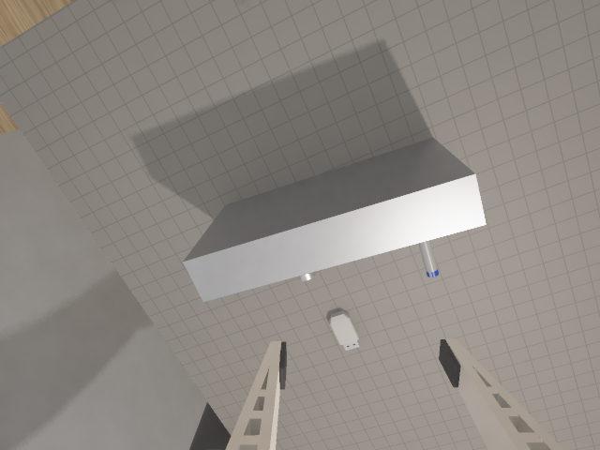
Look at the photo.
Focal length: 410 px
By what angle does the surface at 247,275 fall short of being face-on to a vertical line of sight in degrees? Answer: 0 degrees.
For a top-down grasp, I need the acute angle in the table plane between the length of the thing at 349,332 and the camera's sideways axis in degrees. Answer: 66 degrees.
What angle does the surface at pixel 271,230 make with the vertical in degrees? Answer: 0 degrees.
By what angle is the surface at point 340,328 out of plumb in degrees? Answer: 90 degrees.
